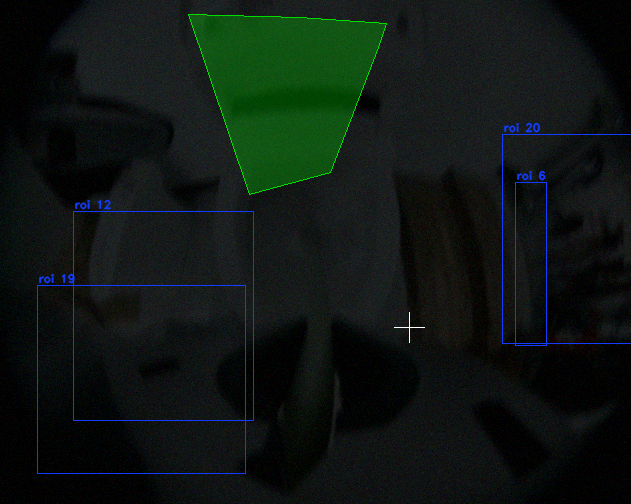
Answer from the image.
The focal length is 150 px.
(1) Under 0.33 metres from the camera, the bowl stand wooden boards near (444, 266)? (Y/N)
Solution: N
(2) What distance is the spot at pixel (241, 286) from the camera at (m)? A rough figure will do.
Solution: 0.24 metres
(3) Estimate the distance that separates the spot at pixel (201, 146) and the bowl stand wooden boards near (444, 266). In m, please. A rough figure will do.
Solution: 1.21 metres
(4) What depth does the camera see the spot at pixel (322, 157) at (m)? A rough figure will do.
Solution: 0.29 metres
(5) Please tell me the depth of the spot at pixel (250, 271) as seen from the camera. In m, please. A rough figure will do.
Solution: 0.27 metres
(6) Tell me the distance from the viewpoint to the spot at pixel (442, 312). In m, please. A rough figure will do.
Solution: 0.52 metres
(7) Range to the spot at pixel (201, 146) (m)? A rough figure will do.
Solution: 0.46 metres
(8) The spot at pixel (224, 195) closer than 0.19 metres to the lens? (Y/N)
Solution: N
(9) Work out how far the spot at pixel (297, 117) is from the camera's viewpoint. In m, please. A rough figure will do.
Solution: 0.23 metres
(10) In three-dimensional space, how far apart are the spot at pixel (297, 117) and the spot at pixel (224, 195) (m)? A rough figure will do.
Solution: 0.22 metres
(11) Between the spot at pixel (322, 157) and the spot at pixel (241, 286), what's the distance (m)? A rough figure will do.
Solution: 0.31 metres
